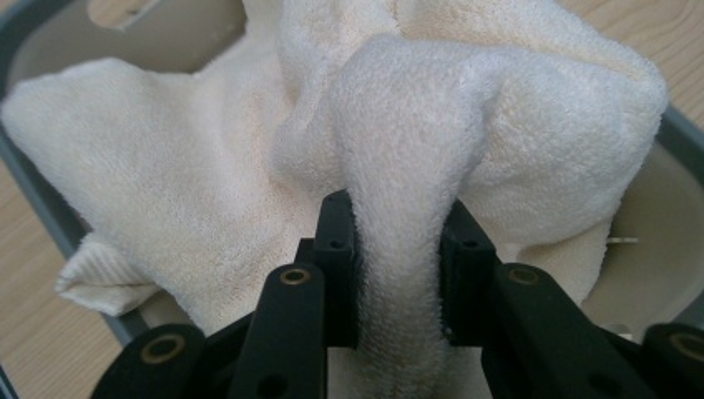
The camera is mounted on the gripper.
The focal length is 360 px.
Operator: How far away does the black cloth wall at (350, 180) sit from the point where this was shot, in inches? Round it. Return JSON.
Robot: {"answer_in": null}
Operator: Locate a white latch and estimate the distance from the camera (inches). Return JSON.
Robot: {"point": null, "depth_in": null}
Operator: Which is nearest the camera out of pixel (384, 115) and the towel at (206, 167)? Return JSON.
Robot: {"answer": "pixel (384, 115)"}
